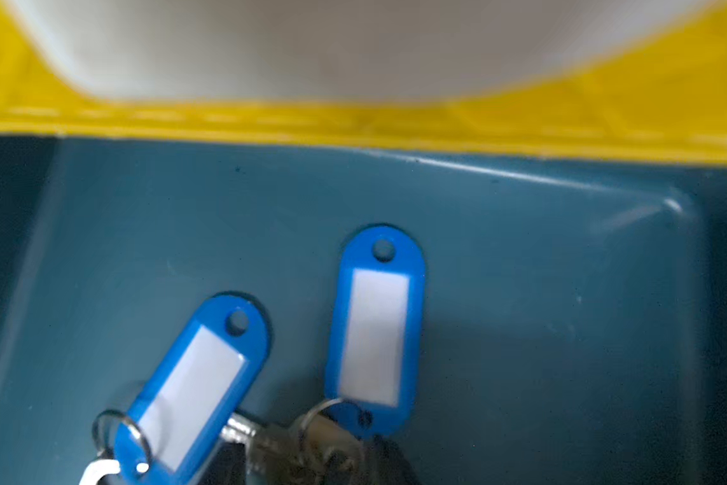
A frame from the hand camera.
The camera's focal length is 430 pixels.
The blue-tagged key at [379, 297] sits 11.5 centimeters from the camera.
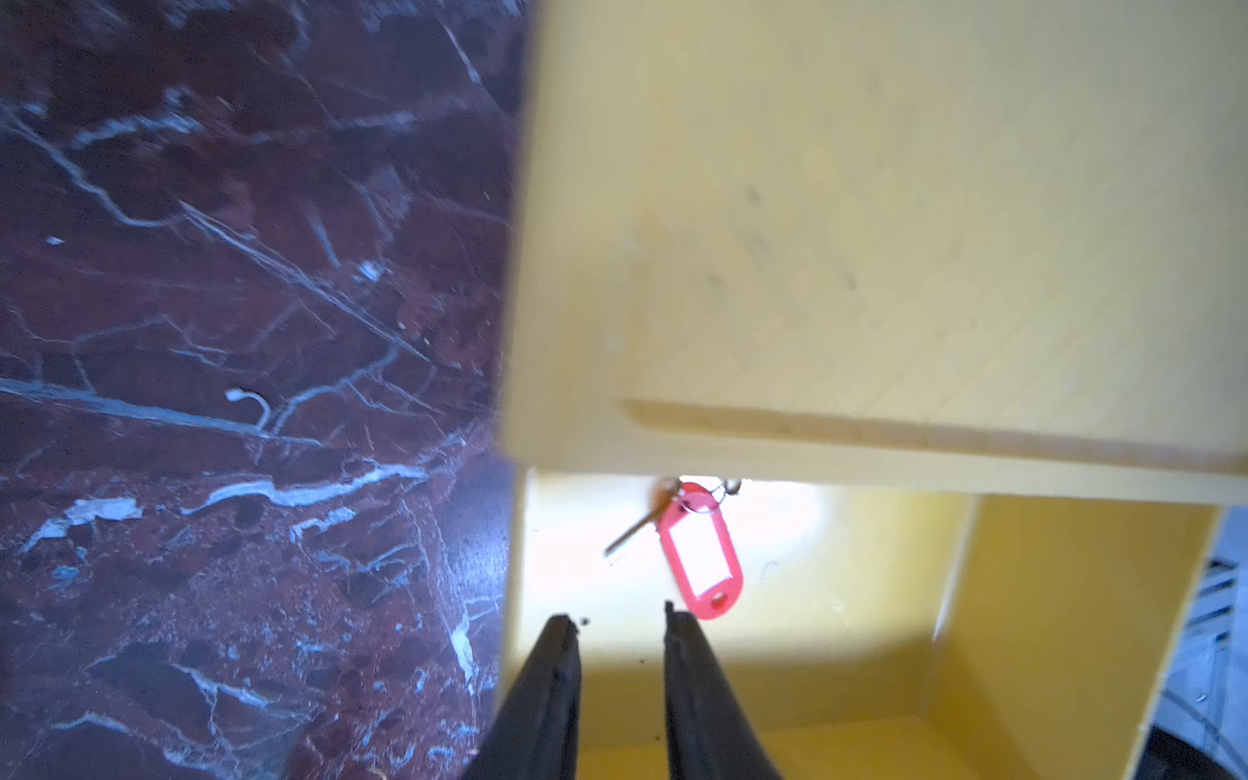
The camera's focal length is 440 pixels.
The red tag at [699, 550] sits 14.4 centimeters from the camera.
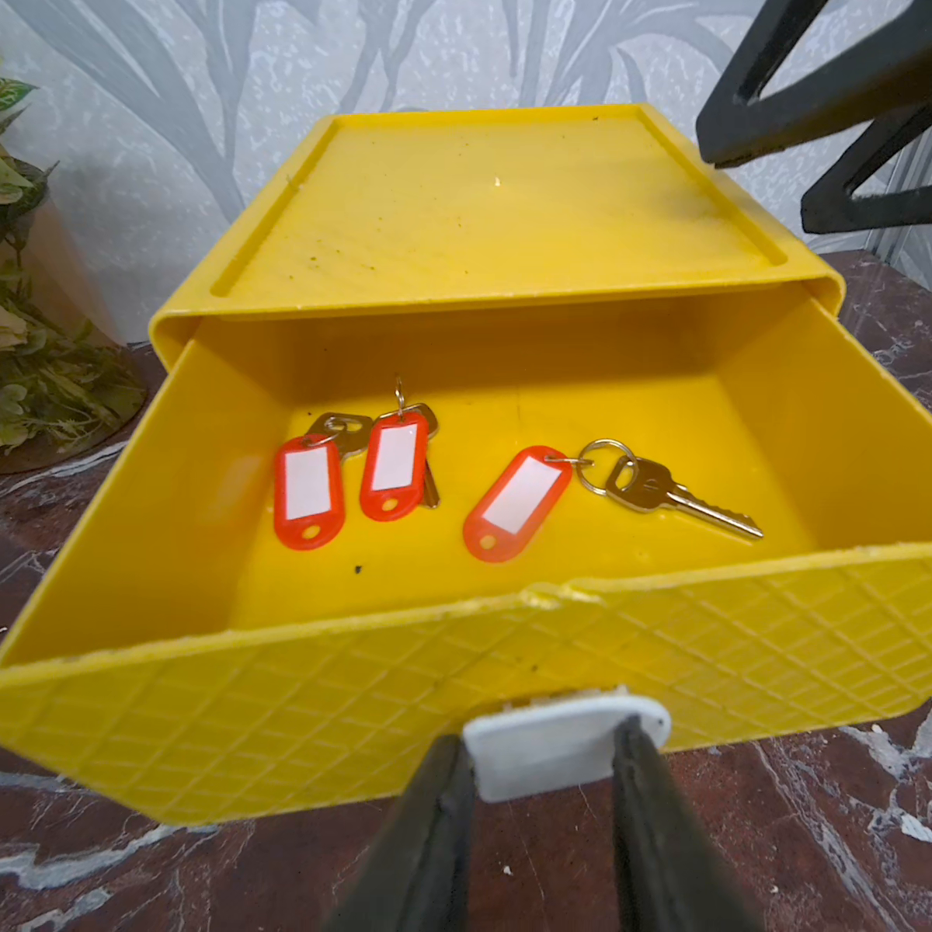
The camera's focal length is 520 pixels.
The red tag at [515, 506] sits 16.9 centimeters from the camera.
